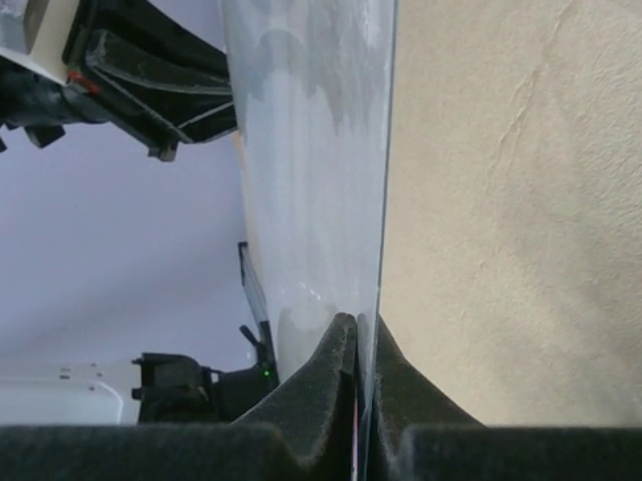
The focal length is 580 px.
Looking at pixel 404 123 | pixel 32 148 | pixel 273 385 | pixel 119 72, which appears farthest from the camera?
pixel 32 148

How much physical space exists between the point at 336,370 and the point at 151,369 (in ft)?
1.685

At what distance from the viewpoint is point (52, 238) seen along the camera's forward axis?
0.783 metres

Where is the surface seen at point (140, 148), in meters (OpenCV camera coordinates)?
(-0.232, -0.118, 0.770)

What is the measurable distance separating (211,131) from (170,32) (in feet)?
0.219

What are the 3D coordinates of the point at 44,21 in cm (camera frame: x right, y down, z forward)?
(-14.9, -11.8, 32.6)

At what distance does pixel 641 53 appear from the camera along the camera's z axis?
4.17 inches

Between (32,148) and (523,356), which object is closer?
(523,356)

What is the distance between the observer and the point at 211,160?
0.797 meters

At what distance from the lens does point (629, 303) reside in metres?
0.117

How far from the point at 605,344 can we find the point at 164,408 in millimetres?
500

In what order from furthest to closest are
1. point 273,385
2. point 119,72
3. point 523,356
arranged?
1. point 273,385
2. point 119,72
3. point 523,356

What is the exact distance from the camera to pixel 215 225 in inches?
32.82

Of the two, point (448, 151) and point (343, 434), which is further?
point (448, 151)

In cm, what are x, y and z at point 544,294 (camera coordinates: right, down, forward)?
(5.8, 1.4, 14.6)

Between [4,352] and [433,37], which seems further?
[4,352]

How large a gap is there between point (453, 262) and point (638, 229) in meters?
0.086

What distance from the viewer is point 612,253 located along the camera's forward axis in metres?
0.120

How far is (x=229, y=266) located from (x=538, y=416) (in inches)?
28.90

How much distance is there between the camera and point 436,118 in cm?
19.5

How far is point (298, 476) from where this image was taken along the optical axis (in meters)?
0.044

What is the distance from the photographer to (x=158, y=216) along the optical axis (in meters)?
0.808

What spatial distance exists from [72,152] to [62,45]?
1.463ft
